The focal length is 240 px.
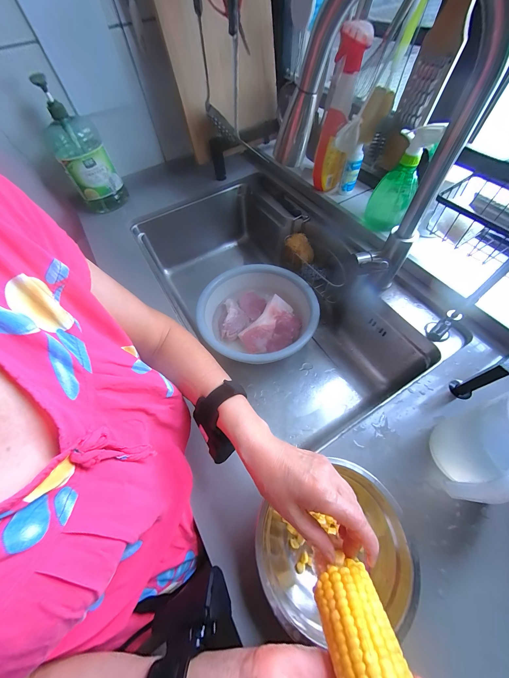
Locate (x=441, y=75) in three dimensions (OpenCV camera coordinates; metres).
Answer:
(0.318, -0.448, 0.411)

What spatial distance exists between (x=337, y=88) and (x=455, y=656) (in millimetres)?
1011

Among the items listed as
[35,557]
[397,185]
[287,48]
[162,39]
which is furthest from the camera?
[287,48]

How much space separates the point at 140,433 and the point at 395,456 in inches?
13.84

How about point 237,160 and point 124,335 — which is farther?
point 237,160

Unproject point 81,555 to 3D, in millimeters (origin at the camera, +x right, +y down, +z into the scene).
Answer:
(-117, 146, 163)

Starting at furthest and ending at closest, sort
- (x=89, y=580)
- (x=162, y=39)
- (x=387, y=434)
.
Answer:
(x=162, y=39), (x=387, y=434), (x=89, y=580)

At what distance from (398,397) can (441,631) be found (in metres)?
0.272

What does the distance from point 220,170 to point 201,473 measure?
849mm

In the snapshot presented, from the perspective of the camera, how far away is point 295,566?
29.5 centimetres

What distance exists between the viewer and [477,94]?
0.883 feet

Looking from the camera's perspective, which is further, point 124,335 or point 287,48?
point 287,48

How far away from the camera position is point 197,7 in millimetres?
496

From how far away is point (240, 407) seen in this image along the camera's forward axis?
0.279 metres

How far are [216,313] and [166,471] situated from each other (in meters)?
0.499

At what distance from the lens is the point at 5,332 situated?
151 millimetres

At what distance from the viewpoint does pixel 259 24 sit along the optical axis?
65.7 cm

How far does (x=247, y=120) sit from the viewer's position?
0.733 metres

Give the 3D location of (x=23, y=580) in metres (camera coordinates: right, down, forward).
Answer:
(-0.131, 0.137, 0.137)

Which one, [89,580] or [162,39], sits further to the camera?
[162,39]

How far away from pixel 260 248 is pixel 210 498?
0.770 metres

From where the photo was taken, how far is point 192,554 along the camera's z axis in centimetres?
32.3

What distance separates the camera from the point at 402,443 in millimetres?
364
